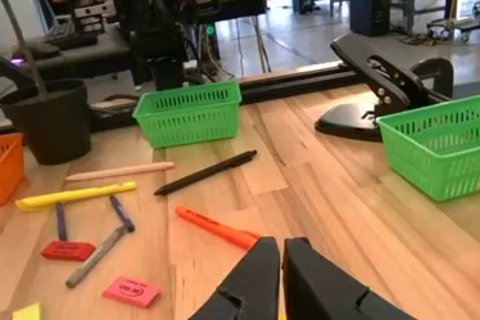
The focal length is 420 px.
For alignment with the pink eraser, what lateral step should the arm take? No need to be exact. Estimate: 10 centimeters to the left.
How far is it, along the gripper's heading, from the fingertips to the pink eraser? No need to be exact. Estimated 19 centimeters.
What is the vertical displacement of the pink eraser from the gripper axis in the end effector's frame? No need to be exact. Just 15 centimeters down.
